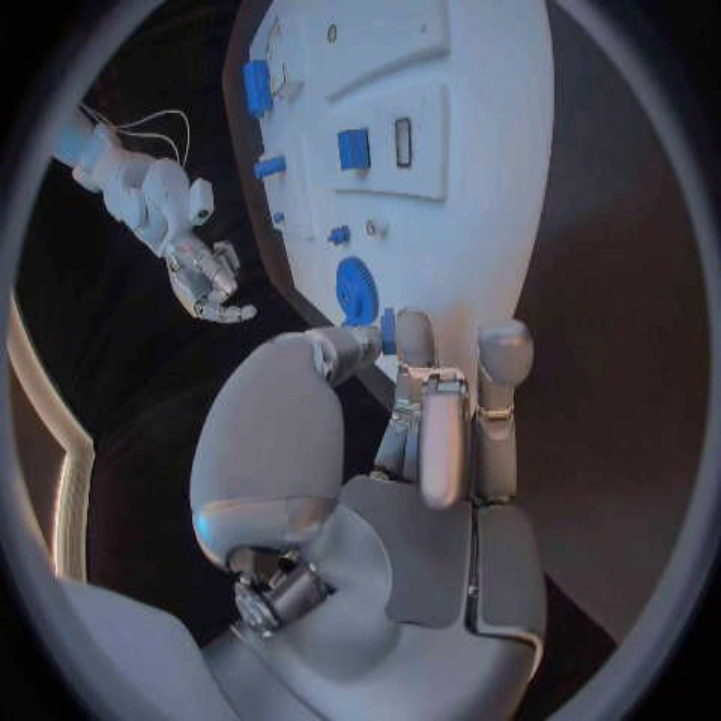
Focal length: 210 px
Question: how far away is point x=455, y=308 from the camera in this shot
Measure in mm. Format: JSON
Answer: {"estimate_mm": 133}

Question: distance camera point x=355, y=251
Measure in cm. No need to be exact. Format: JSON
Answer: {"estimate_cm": 19}

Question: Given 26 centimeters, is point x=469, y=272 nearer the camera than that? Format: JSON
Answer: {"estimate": true}

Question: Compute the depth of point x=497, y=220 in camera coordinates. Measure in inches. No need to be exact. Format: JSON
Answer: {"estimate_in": 3}

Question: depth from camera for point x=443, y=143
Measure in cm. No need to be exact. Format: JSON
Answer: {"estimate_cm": 8}

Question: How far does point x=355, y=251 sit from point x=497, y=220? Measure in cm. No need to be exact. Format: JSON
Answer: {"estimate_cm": 14}

